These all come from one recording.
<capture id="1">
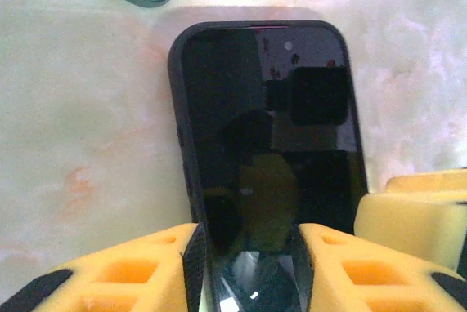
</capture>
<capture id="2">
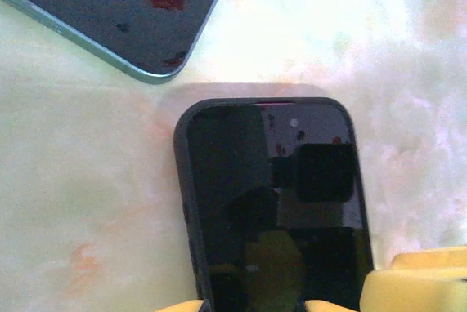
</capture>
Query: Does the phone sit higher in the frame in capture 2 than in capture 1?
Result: no
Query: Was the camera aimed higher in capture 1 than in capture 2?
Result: no
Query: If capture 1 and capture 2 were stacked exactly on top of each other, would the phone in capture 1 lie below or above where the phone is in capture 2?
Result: above
